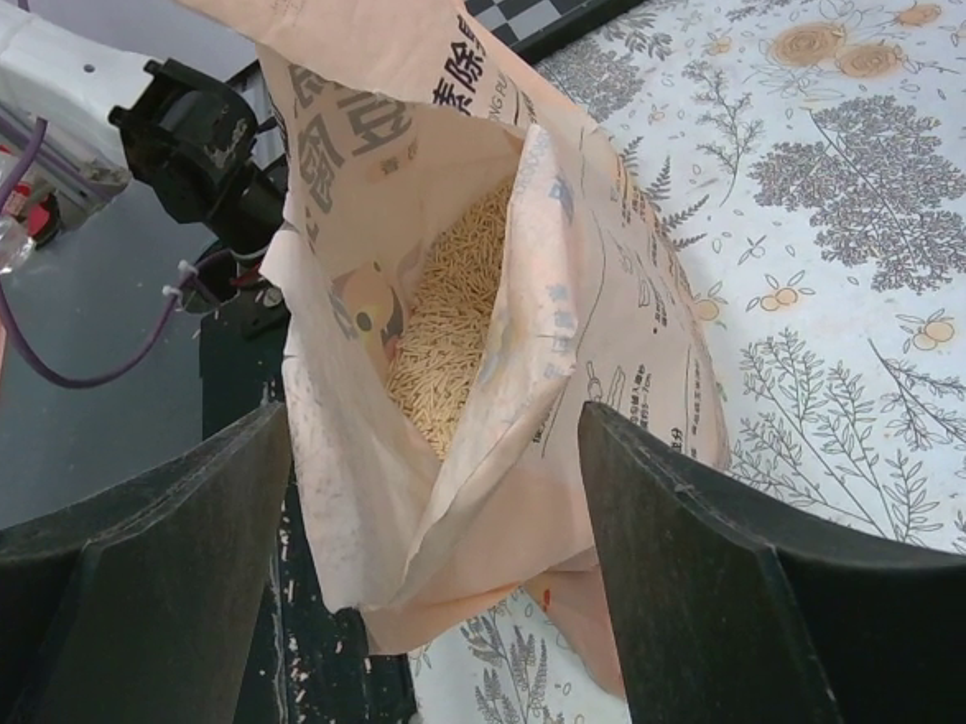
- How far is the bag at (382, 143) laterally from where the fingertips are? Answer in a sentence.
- The arm's lateral step to align the jaws with the bag is 0.021 m to the left.
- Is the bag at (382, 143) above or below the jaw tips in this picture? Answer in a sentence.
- The bag at (382, 143) appears above the jaw tips in the picture.
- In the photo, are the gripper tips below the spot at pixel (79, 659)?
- No.
